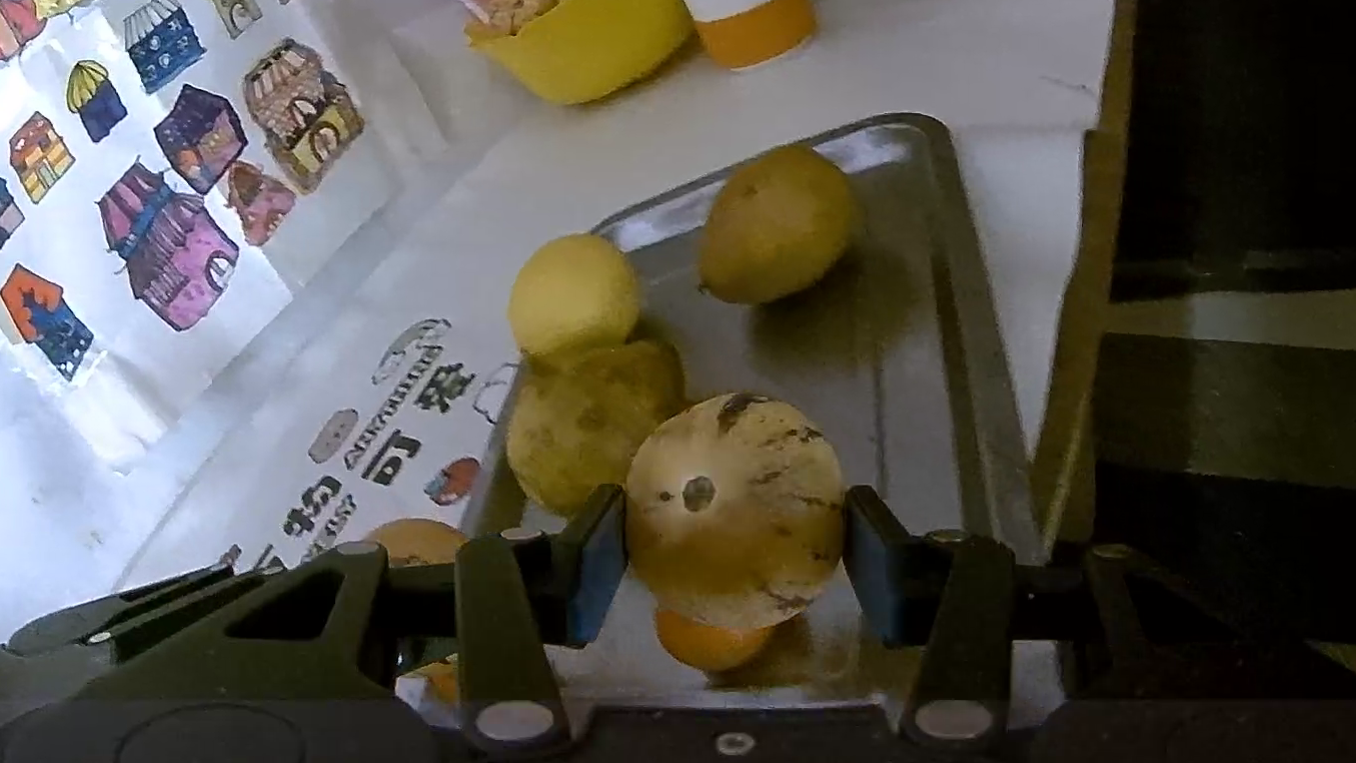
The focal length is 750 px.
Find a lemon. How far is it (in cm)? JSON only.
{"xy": [574, 296], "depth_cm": 29.5}
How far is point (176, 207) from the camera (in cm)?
38.5
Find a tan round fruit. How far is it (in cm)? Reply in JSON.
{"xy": [736, 491], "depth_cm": 12.7}
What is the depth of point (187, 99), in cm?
37.9
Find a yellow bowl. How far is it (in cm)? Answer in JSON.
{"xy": [624, 20], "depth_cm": 48.9}
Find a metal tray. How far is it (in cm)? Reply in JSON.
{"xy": [891, 354], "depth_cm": 24.9}
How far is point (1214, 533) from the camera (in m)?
0.708
